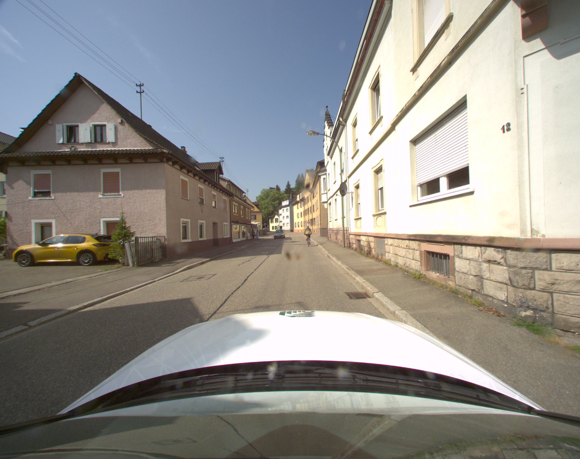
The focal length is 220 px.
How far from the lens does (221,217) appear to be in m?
21.1

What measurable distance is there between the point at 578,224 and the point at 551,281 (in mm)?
773

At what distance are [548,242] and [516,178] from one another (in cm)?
94

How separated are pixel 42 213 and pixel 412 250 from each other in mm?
17870

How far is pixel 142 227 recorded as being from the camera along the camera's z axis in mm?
11777

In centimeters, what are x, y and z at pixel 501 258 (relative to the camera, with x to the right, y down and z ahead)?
(317, 46, 332)

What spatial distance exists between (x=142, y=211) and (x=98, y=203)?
238cm

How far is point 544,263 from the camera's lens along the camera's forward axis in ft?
9.54

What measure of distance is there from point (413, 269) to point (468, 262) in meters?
2.07

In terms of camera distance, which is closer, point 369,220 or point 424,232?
point 424,232

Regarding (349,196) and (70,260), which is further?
(349,196)

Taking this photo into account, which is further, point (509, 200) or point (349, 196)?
point (349, 196)

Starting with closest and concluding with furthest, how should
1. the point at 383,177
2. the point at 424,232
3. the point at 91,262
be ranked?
the point at 424,232 < the point at 383,177 < the point at 91,262

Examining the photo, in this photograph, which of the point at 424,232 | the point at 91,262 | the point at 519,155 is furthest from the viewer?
the point at 91,262

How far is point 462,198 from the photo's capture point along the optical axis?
4.14m

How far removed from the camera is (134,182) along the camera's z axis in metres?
11.8

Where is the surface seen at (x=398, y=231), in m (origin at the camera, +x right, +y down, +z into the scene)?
(3.34, 0.11, 6.91)

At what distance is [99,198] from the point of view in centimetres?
1178

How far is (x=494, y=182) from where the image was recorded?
3.47m

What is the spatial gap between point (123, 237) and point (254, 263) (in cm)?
623

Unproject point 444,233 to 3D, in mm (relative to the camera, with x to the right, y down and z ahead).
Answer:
(3256, 113, 4687)

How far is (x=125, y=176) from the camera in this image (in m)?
11.8

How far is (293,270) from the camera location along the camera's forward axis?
26.0 feet
